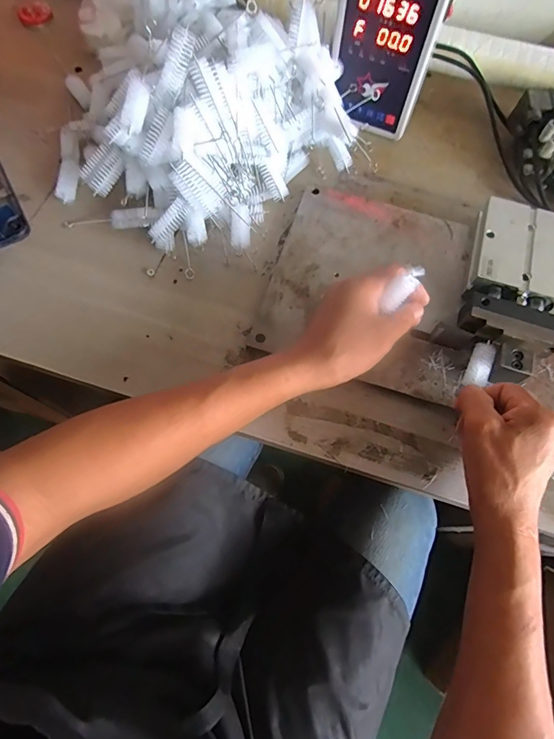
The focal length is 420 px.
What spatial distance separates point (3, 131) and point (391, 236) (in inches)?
19.92

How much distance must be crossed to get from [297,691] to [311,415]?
273 millimetres

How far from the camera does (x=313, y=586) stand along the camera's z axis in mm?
479

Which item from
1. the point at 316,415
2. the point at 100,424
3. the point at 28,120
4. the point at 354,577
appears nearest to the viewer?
the point at 100,424

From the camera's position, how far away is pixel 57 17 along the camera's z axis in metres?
0.64

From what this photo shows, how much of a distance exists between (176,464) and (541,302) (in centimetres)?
38.8

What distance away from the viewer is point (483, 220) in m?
0.44

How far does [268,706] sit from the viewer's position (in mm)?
421

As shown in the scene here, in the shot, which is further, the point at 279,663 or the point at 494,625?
the point at 279,663

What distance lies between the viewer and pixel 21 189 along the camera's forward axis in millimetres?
506

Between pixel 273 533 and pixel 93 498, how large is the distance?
25.0 centimetres

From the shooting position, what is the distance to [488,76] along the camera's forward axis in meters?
0.53

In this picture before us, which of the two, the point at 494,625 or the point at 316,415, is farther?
the point at 316,415

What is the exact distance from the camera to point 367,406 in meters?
0.41

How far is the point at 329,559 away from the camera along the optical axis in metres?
0.49

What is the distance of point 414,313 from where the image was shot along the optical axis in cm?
38.6

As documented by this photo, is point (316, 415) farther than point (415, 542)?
No

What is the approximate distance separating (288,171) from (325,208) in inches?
2.68

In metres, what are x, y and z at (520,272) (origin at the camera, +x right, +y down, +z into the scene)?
(0.247, -0.099, 0.417)

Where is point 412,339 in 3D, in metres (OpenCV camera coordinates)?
(0.138, -0.031, 0.423)

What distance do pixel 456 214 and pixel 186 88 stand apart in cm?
33.5

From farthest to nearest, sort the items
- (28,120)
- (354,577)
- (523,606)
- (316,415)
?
1. (28,120)
2. (354,577)
3. (316,415)
4. (523,606)

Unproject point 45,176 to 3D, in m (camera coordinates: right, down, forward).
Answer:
(-0.274, -0.229, 0.508)
